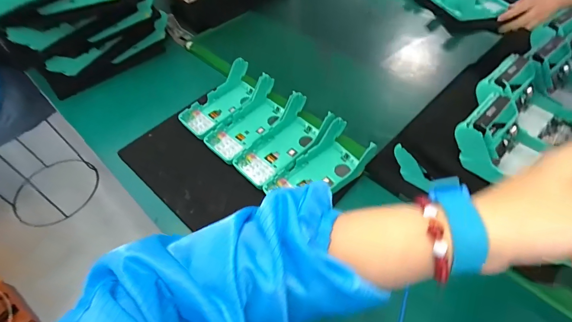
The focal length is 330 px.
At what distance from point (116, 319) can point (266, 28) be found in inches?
33.85

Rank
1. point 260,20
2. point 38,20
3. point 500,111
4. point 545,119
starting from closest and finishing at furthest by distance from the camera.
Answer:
point 500,111 < point 545,119 < point 38,20 < point 260,20

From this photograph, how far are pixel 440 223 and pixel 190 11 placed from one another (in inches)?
29.56

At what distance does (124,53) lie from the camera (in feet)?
2.364

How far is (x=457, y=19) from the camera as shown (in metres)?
0.744

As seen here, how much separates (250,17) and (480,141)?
70.0 cm

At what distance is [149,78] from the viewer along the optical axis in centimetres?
76.2

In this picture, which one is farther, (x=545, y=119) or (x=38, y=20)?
(x=38, y=20)

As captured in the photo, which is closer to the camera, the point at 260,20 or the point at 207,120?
the point at 207,120

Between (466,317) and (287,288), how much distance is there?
39.9 cm

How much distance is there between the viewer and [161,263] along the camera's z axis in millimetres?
224

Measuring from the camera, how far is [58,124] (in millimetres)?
1307

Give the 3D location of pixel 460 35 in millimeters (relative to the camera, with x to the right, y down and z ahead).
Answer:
(397, -285, 740)

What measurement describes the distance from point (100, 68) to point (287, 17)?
520 mm

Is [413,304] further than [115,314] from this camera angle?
Yes

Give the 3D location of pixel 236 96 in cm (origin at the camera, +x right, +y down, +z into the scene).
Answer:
(-9.8, -12.8, 64.1)

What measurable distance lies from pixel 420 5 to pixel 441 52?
18.2 cm

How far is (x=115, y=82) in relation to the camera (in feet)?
2.381

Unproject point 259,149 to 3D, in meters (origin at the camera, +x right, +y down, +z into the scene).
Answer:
(-0.044, -0.018, 0.545)

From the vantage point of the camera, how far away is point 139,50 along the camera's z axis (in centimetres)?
74.6

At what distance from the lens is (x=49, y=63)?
0.636 m

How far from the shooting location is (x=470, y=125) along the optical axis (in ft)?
1.173

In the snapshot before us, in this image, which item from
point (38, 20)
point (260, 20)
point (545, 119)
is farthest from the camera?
point (260, 20)
